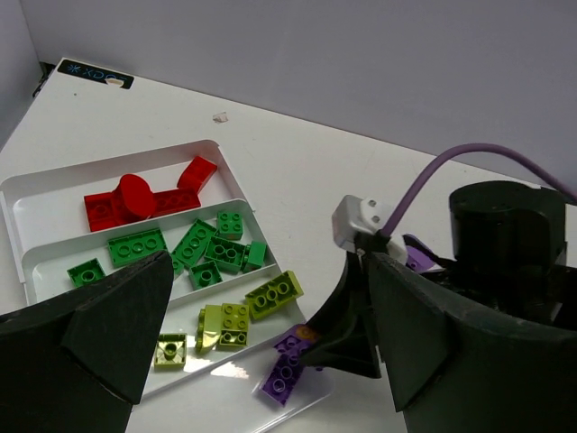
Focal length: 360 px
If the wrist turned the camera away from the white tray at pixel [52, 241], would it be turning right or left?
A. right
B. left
A
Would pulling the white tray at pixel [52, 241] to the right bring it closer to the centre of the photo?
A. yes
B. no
A
